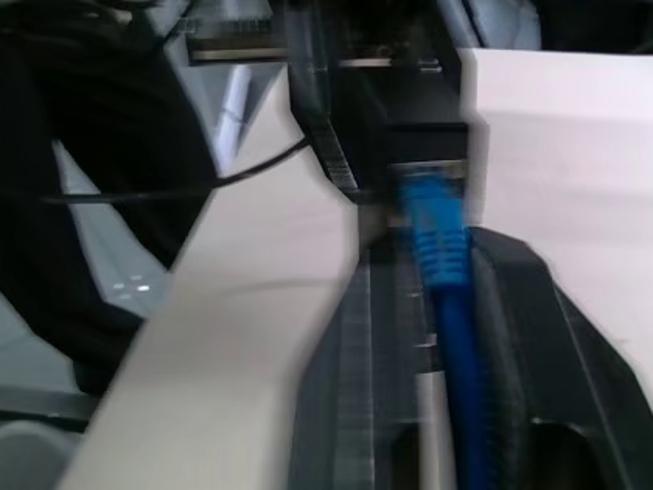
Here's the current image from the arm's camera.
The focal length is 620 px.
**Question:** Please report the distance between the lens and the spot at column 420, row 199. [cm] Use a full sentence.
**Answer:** The spot at column 420, row 199 lies at roughly 10.3 cm from the camera.

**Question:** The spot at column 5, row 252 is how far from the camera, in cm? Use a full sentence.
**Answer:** The distance from the camera to the spot at column 5, row 252 is 79.6 cm.

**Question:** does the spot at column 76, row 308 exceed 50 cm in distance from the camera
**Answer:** yep

